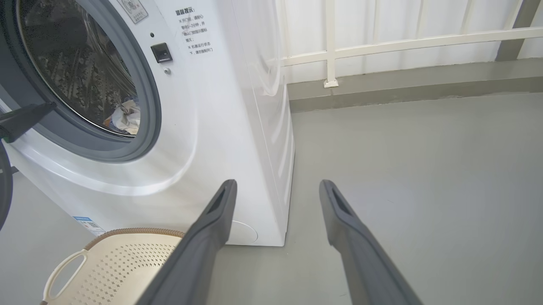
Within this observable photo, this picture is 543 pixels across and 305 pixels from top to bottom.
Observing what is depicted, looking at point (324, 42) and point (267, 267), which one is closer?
point (267, 267)

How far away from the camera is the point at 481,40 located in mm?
837

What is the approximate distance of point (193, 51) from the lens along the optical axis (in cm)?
23.0

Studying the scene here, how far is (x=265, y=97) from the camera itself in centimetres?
36.4

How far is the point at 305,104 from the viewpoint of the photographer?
40.18 inches

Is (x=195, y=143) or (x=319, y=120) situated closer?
(x=195, y=143)

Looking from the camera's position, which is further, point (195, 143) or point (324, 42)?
point (324, 42)

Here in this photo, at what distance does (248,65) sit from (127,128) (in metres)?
0.368

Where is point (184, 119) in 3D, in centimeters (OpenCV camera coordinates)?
(-12.7, -4.7, 30.9)

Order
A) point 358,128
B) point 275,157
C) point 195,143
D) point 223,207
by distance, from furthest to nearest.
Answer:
point 358,128
point 275,157
point 195,143
point 223,207

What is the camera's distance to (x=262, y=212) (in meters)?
0.392

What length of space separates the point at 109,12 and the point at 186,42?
0.104 m

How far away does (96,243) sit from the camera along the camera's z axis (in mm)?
449

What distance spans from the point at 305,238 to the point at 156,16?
0.494m

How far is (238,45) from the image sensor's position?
9.65 inches

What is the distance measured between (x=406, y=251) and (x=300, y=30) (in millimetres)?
927

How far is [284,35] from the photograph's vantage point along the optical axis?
3.091 feet

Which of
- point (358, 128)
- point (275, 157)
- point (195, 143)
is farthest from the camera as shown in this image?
point (358, 128)

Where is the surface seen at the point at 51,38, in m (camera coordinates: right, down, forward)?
(-0.458, -0.237, 0.411)

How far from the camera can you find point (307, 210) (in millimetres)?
561

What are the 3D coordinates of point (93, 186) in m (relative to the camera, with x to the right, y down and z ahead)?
(-0.376, 0.075, 0.434)

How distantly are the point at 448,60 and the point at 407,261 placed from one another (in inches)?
41.52

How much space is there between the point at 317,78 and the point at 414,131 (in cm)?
52.8
